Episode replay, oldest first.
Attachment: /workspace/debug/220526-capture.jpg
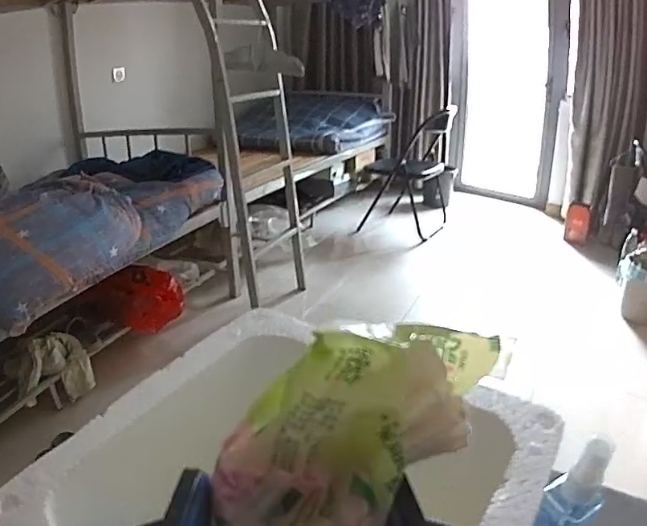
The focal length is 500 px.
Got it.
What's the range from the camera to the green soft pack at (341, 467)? 10 cm.
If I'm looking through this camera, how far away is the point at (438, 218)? 319 cm.
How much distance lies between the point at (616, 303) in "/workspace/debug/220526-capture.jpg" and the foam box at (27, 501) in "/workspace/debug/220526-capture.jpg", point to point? 267 cm.
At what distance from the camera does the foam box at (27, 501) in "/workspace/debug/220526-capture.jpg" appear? 14 cm.
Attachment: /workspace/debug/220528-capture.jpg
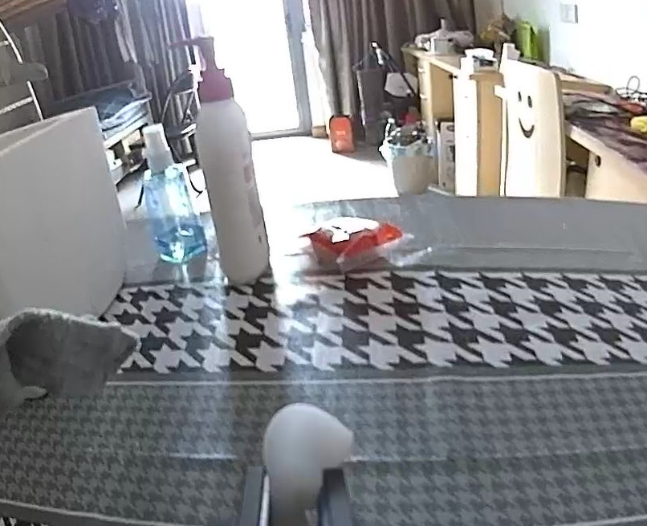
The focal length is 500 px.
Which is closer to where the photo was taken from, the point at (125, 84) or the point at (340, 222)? The point at (340, 222).
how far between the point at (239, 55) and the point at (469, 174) 253 cm.
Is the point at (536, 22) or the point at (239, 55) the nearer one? The point at (536, 22).
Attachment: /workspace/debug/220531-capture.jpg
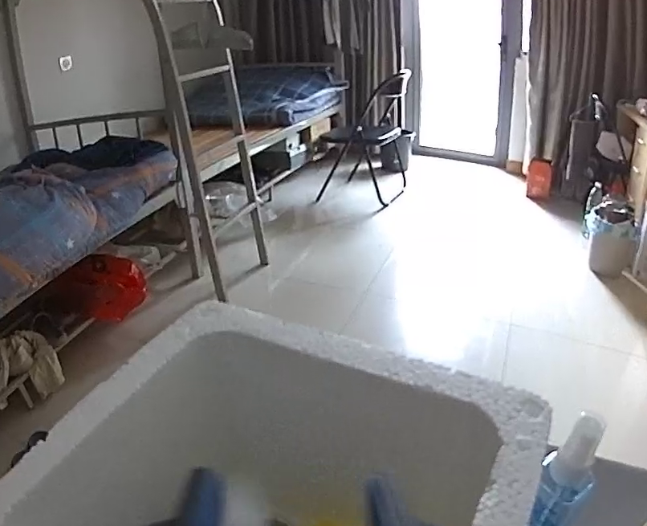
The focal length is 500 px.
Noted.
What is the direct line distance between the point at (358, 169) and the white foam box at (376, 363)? 327 cm.
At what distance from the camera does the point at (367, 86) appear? 346 cm.
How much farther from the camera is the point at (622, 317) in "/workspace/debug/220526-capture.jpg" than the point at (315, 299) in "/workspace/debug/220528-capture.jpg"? 176 cm.
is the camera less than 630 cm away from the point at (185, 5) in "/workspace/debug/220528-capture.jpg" Yes.
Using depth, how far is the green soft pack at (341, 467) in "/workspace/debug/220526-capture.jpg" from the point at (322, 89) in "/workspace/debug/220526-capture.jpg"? 402 cm.
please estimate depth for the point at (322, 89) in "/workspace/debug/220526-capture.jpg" 384 cm.
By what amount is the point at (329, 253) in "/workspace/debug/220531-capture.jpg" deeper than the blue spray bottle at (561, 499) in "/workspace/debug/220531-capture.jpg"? 212 cm.
